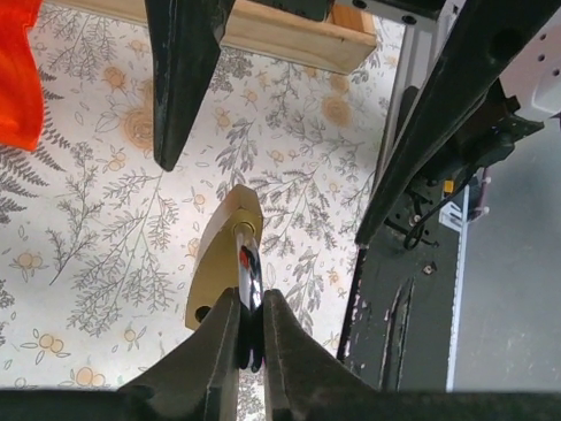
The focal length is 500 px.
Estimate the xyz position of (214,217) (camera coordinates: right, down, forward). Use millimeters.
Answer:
(-25, 3, 184)

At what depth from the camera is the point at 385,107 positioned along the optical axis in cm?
60.2

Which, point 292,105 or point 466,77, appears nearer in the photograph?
point 466,77

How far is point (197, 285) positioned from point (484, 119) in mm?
382

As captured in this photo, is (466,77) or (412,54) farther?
(412,54)

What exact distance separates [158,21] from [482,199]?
0.54 m

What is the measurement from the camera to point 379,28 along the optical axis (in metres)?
0.65

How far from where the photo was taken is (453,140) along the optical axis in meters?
0.51

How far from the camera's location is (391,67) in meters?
0.64

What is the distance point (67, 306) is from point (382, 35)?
1.665ft

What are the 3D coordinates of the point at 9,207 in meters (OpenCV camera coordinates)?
(-0.201, -0.002, 0.357)

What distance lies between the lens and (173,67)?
0.17m

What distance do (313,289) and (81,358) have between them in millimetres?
211

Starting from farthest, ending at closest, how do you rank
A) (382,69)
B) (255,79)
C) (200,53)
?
(382,69) → (255,79) → (200,53)

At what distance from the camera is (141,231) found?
39.9cm

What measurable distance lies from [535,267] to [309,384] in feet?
2.06

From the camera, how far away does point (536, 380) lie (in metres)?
0.55

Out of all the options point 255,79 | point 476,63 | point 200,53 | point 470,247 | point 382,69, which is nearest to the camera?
point 476,63

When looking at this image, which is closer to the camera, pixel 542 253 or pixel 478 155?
pixel 478 155

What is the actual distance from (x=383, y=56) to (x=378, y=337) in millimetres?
355

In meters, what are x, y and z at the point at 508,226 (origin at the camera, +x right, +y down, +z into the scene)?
(0.283, 0.020, 0.624)

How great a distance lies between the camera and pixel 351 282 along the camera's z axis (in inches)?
18.98

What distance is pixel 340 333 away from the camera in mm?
455
